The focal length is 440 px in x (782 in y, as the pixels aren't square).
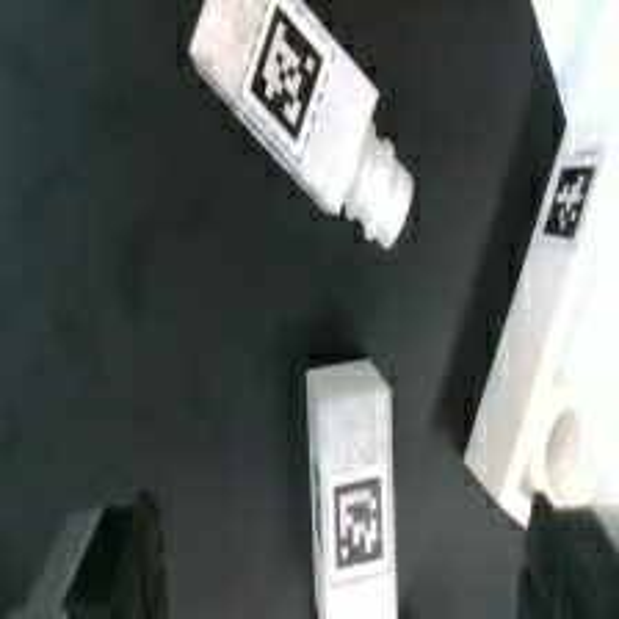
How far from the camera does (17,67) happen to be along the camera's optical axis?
171mm

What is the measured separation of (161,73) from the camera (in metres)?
0.180

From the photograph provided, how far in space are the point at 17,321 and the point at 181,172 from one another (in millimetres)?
74

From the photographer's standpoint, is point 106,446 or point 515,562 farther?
point 515,562

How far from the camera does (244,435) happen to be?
0.198 metres

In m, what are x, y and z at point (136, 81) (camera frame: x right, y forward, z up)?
(-0.072, 0.178, 0.051)

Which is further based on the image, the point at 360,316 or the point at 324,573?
the point at 360,316

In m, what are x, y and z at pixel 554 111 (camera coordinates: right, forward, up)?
(0.116, 0.211, 0.052)

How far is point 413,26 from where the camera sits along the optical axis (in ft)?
0.643

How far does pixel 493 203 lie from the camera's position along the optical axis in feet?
0.687

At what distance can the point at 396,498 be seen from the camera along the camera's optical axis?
0.214 metres

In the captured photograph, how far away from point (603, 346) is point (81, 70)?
25.6cm

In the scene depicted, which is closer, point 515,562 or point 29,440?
point 29,440

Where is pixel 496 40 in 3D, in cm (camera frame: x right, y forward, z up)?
(8.4, 20.3, 6.9)

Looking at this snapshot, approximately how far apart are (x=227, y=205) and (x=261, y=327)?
0.109ft

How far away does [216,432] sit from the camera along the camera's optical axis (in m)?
0.196

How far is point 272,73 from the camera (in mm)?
159

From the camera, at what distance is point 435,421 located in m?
0.214

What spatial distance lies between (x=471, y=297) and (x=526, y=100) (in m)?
0.058

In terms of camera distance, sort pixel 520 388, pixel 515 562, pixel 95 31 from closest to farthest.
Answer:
1. pixel 95 31
2. pixel 520 388
3. pixel 515 562

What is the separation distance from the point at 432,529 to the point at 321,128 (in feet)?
0.419

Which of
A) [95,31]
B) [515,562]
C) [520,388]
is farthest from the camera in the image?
[515,562]

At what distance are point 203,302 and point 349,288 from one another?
6.6 centimetres
